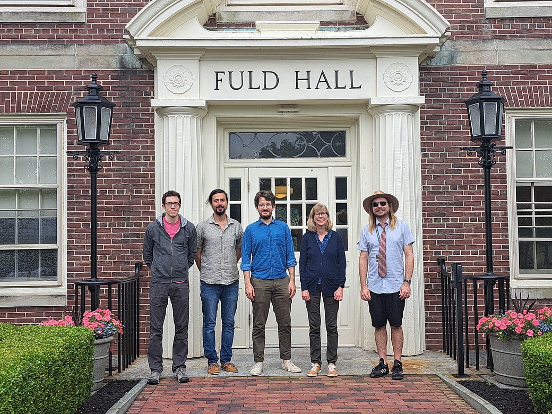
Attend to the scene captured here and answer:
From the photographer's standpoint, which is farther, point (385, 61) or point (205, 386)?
point (385, 61)

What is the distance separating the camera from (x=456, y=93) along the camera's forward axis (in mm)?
8195

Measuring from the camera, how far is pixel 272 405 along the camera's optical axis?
18.5ft

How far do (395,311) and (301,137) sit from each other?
9.49 feet

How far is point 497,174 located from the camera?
816 cm

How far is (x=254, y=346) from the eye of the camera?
6.80m

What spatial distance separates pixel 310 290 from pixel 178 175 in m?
2.20

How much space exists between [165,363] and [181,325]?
0.99 meters

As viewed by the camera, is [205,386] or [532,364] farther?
[205,386]

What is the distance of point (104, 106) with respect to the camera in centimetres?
675

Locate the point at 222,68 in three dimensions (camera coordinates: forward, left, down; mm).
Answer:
(7895, 663, -1708)

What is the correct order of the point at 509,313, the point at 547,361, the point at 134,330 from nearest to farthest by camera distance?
the point at 547,361 < the point at 509,313 < the point at 134,330

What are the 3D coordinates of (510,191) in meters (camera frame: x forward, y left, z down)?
(8.20, -2.99, -0.19)

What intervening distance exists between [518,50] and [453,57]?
0.84 m

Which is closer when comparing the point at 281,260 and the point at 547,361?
the point at 547,361

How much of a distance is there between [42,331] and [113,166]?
2.98m

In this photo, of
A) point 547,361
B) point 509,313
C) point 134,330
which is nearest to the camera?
point 547,361

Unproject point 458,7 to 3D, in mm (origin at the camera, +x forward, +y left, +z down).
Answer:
(8250, -2351, -2563)

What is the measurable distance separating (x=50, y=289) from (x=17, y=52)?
3.03 m

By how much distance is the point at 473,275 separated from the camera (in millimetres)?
8016

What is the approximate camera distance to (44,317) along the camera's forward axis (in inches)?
316

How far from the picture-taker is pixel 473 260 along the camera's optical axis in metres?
8.09

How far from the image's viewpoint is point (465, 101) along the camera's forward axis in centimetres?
688
